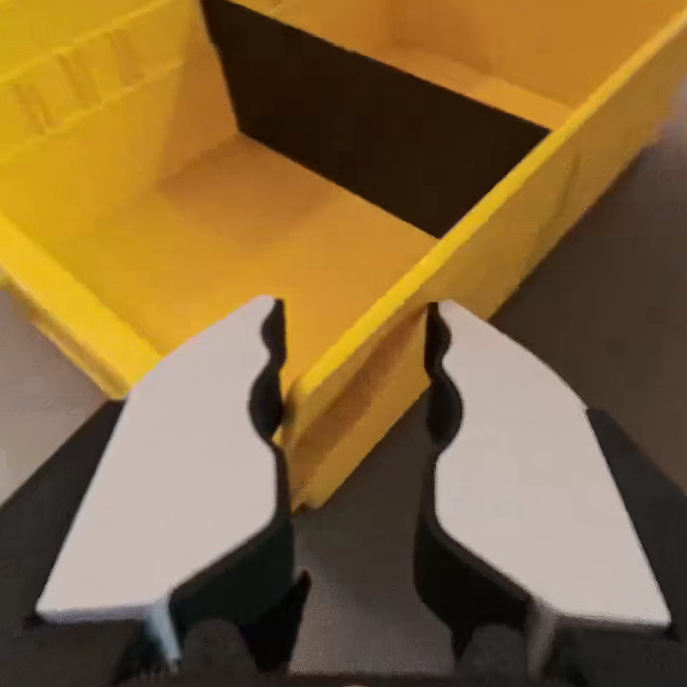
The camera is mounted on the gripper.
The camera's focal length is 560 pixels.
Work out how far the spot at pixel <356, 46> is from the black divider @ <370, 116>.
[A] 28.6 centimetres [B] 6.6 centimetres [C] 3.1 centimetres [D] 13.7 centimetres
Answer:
[D] 13.7 centimetres
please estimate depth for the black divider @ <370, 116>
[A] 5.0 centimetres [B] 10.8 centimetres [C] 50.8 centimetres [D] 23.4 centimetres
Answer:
[D] 23.4 centimetres
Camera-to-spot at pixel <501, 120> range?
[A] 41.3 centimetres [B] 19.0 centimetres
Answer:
[B] 19.0 centimetres
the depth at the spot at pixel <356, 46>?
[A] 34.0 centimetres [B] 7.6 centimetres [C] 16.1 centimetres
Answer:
[A] 34.0 centimetres
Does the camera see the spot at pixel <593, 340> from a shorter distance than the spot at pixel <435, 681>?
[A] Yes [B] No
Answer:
[B] No
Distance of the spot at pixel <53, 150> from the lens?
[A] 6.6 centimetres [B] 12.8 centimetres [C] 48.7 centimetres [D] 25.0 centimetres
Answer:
[D] 25.0 centimetres
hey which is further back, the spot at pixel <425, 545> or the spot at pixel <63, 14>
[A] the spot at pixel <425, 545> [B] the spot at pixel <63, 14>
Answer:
[B] the spot at pixel <63, 14>
